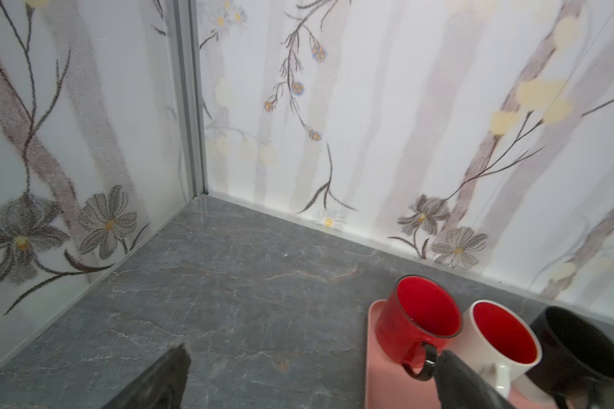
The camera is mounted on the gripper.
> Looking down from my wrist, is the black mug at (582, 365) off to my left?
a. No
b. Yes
a.
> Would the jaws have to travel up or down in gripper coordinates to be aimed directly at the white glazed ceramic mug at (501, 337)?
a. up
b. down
b.
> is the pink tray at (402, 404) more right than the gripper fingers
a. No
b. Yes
b.
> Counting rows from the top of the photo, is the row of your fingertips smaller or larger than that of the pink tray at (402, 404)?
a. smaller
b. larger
a.
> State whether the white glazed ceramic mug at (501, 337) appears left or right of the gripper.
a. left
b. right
b.
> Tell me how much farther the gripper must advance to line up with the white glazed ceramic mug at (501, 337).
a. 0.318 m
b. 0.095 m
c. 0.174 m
c.
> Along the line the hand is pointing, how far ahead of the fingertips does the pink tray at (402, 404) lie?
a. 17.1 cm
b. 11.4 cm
b.
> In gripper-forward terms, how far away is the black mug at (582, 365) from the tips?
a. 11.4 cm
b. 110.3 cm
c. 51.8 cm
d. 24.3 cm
a.
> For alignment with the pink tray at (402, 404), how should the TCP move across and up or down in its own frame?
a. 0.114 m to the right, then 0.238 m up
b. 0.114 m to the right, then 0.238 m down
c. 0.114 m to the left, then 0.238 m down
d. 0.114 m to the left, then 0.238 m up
b.
